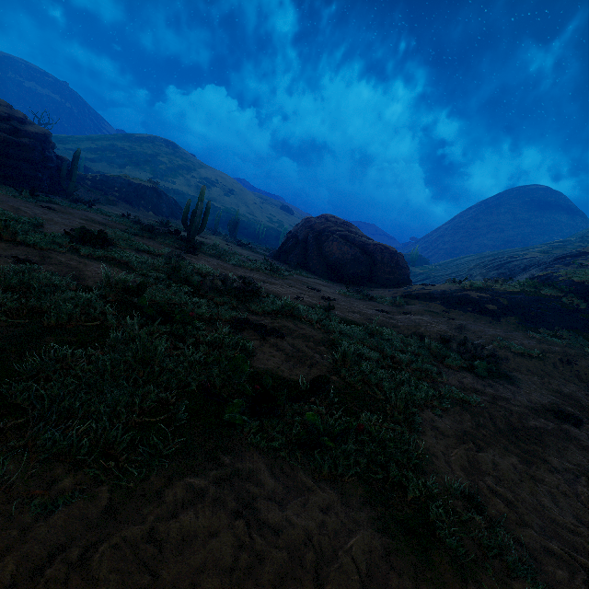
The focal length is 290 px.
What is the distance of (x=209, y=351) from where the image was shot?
3.78 meters

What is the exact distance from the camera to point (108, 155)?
205ft

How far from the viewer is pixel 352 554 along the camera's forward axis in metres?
1.67

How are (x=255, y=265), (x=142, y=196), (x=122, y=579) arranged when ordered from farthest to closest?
(x=142, y=196) > (x=255, y=265) > (x=122, y=579)

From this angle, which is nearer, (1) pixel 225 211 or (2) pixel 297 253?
(2) pixel 297 253

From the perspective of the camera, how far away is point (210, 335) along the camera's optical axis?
403 centimetres

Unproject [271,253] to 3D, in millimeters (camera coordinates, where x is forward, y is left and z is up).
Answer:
(24672, 1889, 3431)

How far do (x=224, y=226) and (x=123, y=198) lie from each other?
2900cm

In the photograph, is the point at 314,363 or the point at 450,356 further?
the point at 450,356

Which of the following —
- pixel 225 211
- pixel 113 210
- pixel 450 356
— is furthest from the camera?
pixel 225 211

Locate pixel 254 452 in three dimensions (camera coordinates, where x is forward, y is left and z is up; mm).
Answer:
(2252, 306, -1207)

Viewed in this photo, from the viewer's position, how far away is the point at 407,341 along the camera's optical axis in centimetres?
743

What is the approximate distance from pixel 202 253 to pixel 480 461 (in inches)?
481

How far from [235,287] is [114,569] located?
5.81 meters

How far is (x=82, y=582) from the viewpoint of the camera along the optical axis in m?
1.24

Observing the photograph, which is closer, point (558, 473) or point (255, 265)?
point (558, 473)

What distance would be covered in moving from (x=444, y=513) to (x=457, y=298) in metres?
14.3

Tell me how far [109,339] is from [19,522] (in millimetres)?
2115

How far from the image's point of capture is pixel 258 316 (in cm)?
607

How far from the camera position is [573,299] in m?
14.0

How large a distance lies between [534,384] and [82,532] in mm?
8847

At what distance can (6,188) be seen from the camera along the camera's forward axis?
14.7m

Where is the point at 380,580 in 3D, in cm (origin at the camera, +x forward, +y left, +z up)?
(162, -47, -157)
